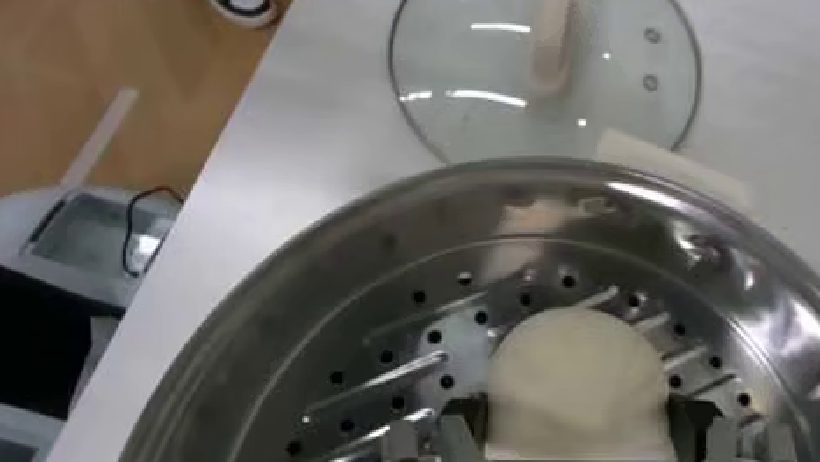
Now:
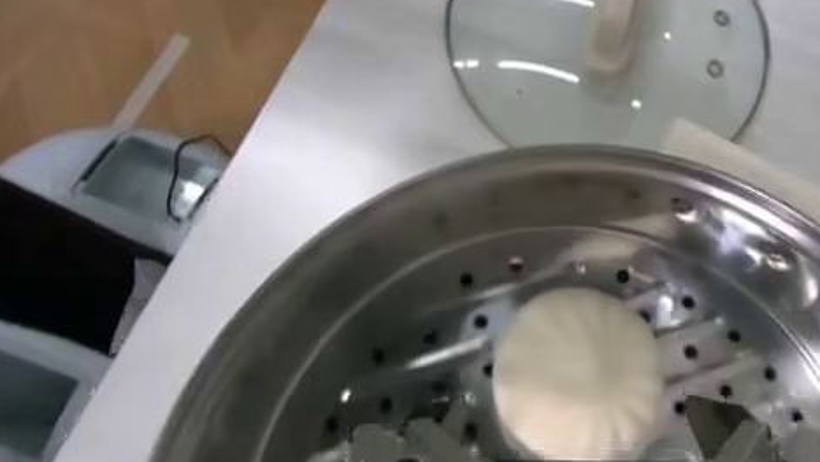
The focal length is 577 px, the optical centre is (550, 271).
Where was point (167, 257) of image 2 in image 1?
[122, 310]
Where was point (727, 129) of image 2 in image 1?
[666, 139]
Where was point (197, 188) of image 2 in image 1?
[152, 241]
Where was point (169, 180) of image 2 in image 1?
[123, 235]
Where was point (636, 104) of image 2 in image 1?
[582, 123]
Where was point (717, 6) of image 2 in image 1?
[647, 24]
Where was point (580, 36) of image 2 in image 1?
[521, 61]
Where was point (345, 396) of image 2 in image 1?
[305, 419]
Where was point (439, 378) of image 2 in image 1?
[398, 395]
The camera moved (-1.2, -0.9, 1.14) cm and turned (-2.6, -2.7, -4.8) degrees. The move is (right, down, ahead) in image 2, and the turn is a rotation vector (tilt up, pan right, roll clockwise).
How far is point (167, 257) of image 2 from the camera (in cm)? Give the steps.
In image 1: (122, 310)
Lens distortion: small
Without the rotation = (122, 310) rotated by (2.6, 2.7, 4.8) degrees = (162, 249)
Shift in y = 249 - 257 = -8 px, too small to triangulate
Depth by eye ≈ 89.4 cm
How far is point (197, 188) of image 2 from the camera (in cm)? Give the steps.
In image 1: (152, 241)
Lens distortion: small
Without the rotation = (152, 241) rotated by (2.6, 2.7, 4.8) degrees = (194, 185)
Shift in x = 194 - 197 = -3 px, too small to triangulate
Depth by eye ≈ 101.3 cm
